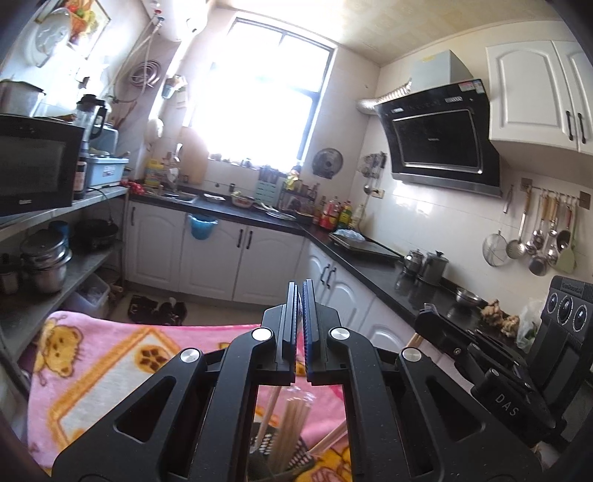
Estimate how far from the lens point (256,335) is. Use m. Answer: 0.078 m
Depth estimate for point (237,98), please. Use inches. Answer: 70.3 in
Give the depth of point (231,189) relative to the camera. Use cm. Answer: 188.2 cm
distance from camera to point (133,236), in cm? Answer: 124.1 cm
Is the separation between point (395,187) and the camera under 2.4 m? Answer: Yes
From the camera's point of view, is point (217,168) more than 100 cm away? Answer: Yes
